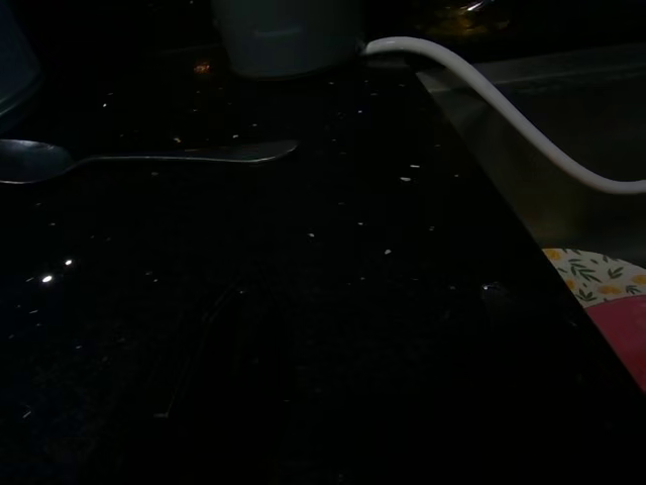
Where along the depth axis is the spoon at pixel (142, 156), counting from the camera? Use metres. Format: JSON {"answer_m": 0.229}
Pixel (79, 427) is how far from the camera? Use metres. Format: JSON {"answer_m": 0.116}
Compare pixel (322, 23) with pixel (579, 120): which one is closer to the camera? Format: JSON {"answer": "pixel (322, 23)"}
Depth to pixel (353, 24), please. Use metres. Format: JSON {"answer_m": 0.295}
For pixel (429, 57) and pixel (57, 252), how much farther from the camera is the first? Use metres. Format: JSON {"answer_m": 0.143}
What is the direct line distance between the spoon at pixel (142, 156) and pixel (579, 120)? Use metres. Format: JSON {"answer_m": 0.336}
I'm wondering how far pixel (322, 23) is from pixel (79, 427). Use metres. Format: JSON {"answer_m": 0.267}
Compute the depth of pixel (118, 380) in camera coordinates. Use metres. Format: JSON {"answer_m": 0.123}
